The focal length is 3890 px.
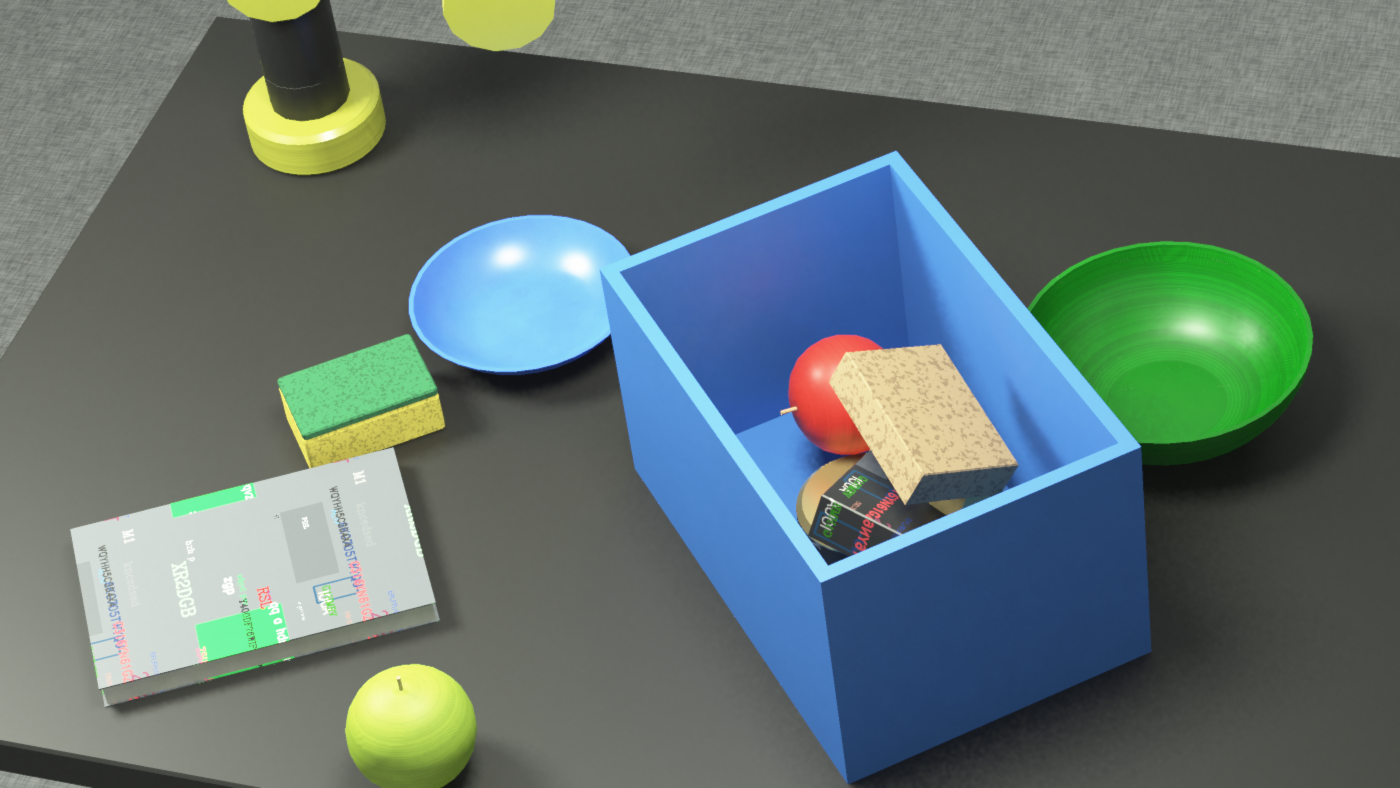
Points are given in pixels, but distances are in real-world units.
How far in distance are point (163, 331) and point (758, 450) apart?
428 millimetres

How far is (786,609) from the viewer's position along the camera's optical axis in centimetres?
221.9

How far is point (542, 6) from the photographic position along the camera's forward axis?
2503 mm

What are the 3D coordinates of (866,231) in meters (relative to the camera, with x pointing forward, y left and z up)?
(2.395, -0.102, 0.100)

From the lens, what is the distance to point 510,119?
2.710 meters

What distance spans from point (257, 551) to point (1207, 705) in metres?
0.594

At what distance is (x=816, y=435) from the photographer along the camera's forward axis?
236.4 centimetres

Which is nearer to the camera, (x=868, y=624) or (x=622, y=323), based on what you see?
(x=868, y=624)

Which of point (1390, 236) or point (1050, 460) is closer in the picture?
point (1050, 460)

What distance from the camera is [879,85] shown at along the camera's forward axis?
4.086m

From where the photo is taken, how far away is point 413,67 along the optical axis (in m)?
2.764

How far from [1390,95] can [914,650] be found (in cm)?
193.4

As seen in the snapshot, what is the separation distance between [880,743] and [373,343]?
51.3cm

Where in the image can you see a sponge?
(361, 402)

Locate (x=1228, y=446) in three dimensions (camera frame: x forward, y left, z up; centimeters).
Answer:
(234.6, -31.8, -3.2)

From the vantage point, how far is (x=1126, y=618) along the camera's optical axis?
7.410ft

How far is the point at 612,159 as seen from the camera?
2666 millimetres

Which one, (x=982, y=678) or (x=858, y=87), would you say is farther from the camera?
(x=858, y=87)

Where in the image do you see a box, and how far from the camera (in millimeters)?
[923, 424], 2247 millimeters
